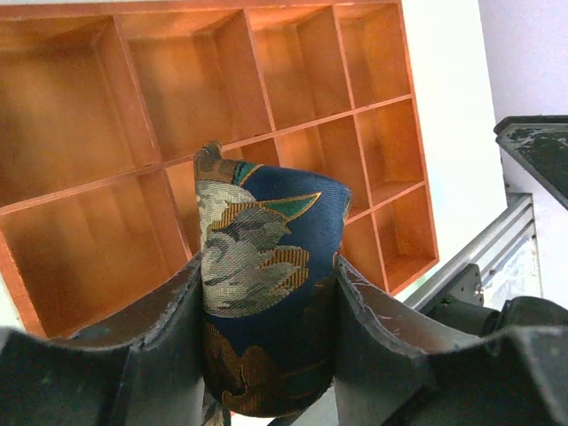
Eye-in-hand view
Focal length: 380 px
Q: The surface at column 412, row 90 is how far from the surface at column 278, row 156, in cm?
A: 17.0 cm.
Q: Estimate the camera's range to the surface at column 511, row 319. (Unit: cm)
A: 39.7 cm.
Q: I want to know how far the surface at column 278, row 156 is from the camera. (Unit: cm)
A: 26.8 cm.
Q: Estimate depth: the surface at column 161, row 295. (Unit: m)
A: 0.095 m.
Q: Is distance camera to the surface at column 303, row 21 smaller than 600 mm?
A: Yes.
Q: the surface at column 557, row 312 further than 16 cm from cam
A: Yes.
